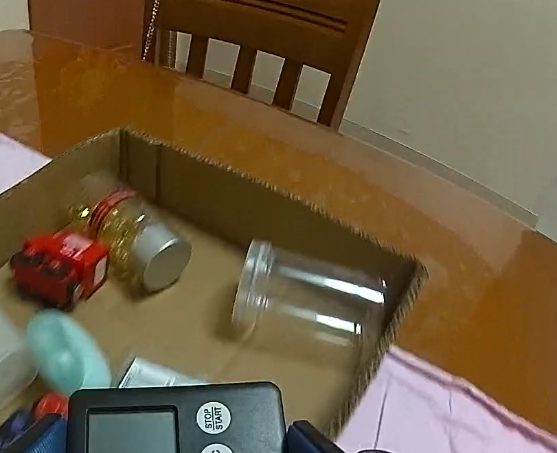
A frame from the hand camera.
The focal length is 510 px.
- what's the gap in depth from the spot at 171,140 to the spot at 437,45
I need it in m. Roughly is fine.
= 1.33
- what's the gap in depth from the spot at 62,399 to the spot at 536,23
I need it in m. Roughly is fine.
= 1.37
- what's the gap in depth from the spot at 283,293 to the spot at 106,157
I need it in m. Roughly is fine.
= 0.06
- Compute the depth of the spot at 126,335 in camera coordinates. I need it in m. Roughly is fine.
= 0.30
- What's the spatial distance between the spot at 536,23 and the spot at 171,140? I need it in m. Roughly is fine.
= 1.67
